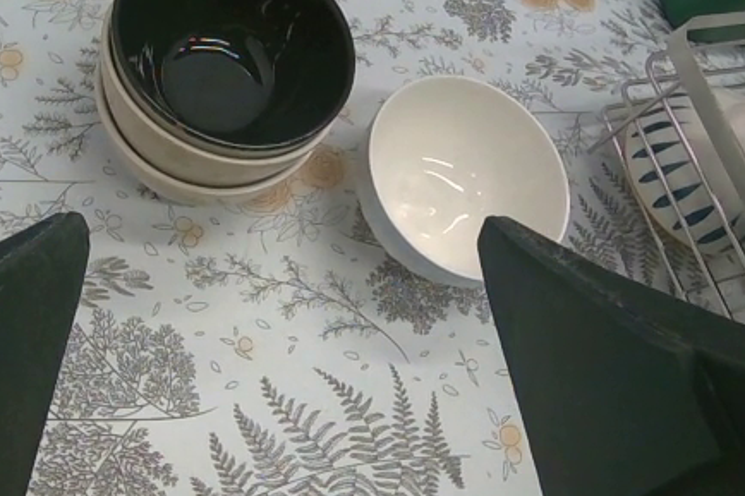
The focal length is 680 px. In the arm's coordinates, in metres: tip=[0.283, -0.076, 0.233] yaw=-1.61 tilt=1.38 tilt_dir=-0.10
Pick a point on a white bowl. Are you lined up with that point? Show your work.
White bowl: at (460, 157)
Going straight down, the gripper lands at: (155, 382)
Gap right in the picture ≈ 0.160 m
Gap up in the picture ≈ 0.129 m
Picture right, in the arm's axes = (cos(yaw), sin(yaw)) = (cos(-1.61), sin(-1.61)) = (-0.039, -0.999)
Picture up, in the arm's axes = (-sin(yaw), cos(yaw)) = (0.999, -0.039)
Move = gap right · picture right + gap up · picture up = 0.160 · (-0.039, -0.999) + 0.129 · (0.999, -0.039) = (0.123, -0.165) m
New position = tip + move = (0.283, -0.076) + (0.123, -0.165) = (0.406, -0.241) m
Length of the move = √(0.123² + (-0.165)²) = 0.206 m
Lined up (within 0.02 m)? 0.206 ≥ 0.02, so no
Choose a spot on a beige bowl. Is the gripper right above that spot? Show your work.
Beige bowl: at (174, 157)
Going straight down, the gripper lands at: (155, 382)
Gap right in the picture ≈ -0.010 m (measured parallel to the ground, though from here the point appears right of the landing spot)
Gap up in the picture ≈ 0.080 m
Picture right, in the arm's axes = (cos(yaw), sin(yaw)) = (cos(-1.61), sin(-1.61)) = (-0.039, -0.999)
Picture up, in the arm's axes = (-sin(yaw), cos(yaw)) = (0.999, -0.039)
Move = gap right · picture right + gap up · picture up = -0.010 · (-0.039, -0.999) + 0.080 · (0.999, -0.039) = (0.080, 0.007) m
New position = tip + move = (0.283, -0.076) + (0.080, 0.007) = (0.363, -0.069) m
Length of the move = √(0.080² + 0.007²) = 0.080 m
Lined up (within 0.02 m)? 0.080 ≥ 0.02, so no
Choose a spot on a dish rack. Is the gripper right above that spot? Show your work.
Dish rack: at (723, 285)
Going straight down, the gripper lands at: (155, 382)
Gap right in the picture ≈ 0.367 m
Gap up in the picture ≈ 0.077 m
Picture right, in the arm's axes = (cos(yaw), sin(yaw)) = (cos(-1.61), sin(-1.61)) = (-0.039, -0.999)
Picture up, in the arm's axes = (-sin(yaw), cos(yaw)) = (0.999, -0.039)
Move = gap right · picture right + gap up · picture up = 0.367 · (-0.039, -0.999) + 0.077 · (0.999, -0.039) = (0.063, -0.370) m
New position = tip + move = (0.283, -0.076) + (0.063, -0.370) = (0.346, -0.446) m
Length of the move = √(0.063² + (-0.370)²) = 0.375 m
Lined up (within 0.02 m)? 0.375 ≥ 0.02, so no
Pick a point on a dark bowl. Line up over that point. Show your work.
Dark bowl: at (230, 42)
Going straight down, the gripper lands at: (155, 382)
Gap right in the picture ≈ 0.014 m
Gap up in the picture ≈ 0.157 m
Picture right, in the arm's axes = (cos(yaw), sin(yaw)) = (cos(-1.61), sin(-1.61)) = (-0.039, -0.999)
Picture up, in the arm's axes = (-sin(yaw), cos(yaw)) = (0.999, -0.039)
Move = gap right · picture right + gap up · picture up = 0.014 · (-0.039, -0.999) + 0.157 · (0.999, -0.039) = (0.156, -0.020) m
New position = tip + move = (0.283, -0.076) + (0.156, -0.020) = (0.439, -0.096) m
Length of the move = √(0.156² + (-0.020)²) = 0.157 m
Lined up before the move (within 0.02 m)? 0.157 ≥ 0.02, so no
